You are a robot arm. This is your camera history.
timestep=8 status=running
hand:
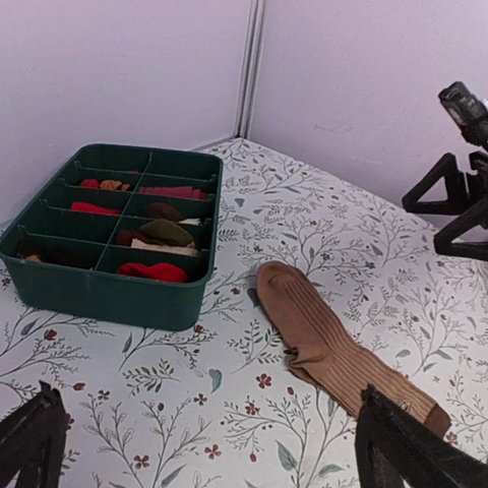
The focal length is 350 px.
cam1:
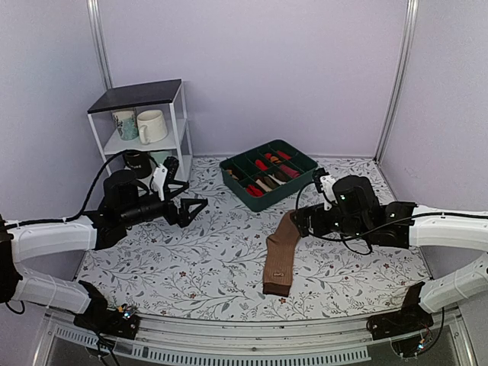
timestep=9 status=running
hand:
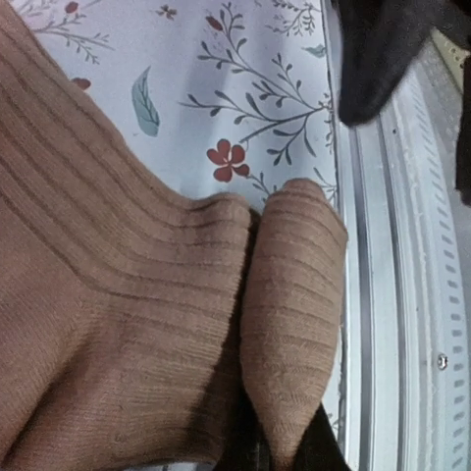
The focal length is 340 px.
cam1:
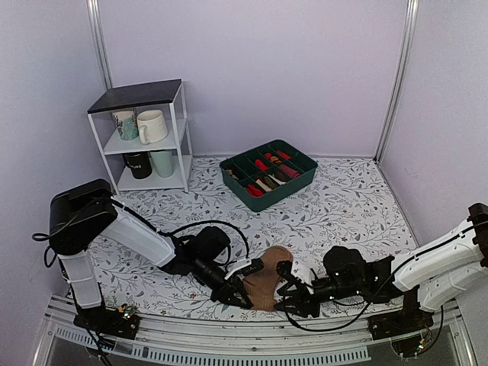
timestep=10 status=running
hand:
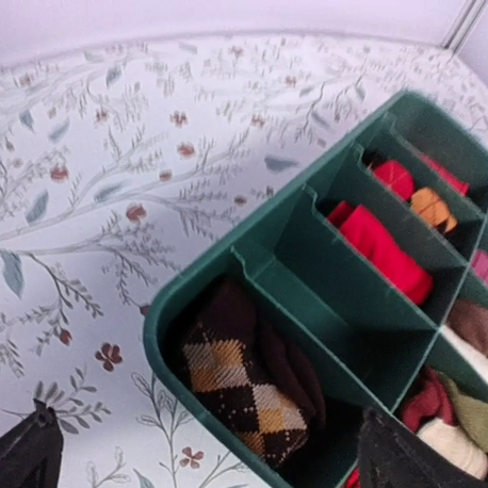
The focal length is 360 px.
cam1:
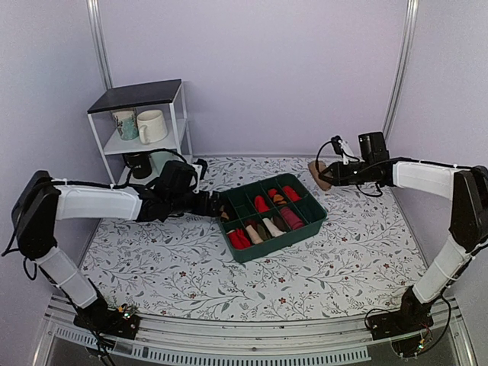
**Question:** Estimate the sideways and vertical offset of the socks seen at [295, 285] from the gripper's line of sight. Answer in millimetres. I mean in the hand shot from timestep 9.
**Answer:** Right: 3 mm, up: 39 mm

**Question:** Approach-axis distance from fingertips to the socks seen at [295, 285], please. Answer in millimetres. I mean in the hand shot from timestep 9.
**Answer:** Approximately 7 mm

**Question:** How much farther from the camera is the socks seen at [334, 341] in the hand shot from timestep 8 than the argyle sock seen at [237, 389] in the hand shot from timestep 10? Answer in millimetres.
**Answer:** 203 mm

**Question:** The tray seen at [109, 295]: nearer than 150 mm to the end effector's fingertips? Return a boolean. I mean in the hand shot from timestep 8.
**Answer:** False

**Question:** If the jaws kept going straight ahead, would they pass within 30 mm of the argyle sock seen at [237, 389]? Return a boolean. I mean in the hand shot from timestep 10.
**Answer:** False

